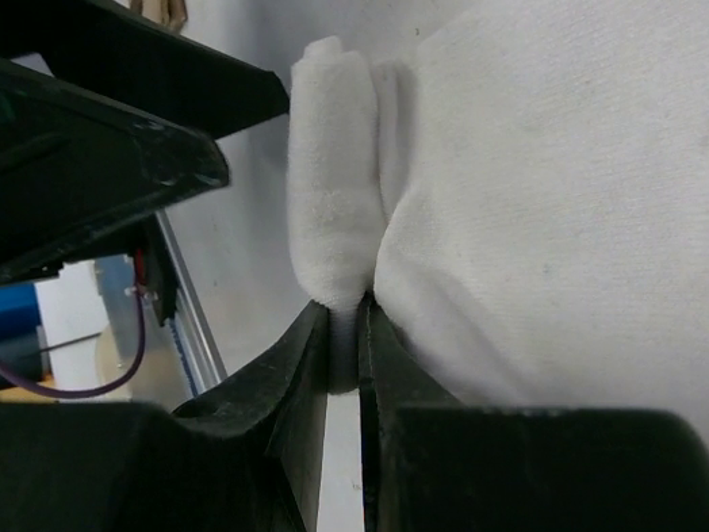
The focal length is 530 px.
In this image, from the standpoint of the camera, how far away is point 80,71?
0.179 meters

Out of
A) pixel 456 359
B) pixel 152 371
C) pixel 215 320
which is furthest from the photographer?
pixel 152 371

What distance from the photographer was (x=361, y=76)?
0.129 meters

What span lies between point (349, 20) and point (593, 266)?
0.096 meters

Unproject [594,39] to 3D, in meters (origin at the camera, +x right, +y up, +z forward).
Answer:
(0.040, 0.038, 0.087)

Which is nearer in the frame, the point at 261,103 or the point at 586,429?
the point at 586,429

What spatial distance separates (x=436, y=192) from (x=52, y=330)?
102.93 inches

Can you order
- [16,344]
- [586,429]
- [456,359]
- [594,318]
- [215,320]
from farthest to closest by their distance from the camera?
[16,344] > [215,320] > [456,359] > [594,318] > [586,429]

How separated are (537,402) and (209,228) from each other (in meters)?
0.237

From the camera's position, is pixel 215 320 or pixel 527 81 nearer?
pixel 527 81

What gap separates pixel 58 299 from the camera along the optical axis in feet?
7.794

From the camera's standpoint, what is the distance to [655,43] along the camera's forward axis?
0.257 feet

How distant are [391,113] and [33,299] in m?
2.718

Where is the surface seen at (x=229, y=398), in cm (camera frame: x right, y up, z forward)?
(-1.8, -1.9, 8.0)

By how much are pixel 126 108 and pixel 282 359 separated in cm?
7.0

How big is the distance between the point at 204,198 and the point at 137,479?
0.945 feet

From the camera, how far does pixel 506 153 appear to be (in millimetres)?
108

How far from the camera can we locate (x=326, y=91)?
127mm

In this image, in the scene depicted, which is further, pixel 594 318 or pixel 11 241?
pixel 11 241

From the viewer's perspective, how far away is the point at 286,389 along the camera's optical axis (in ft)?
0.277

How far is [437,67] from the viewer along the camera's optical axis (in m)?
0.120

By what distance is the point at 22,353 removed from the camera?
234.1 centimetres

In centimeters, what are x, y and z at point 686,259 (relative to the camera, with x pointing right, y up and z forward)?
(5.2, 0.1, 8.1)
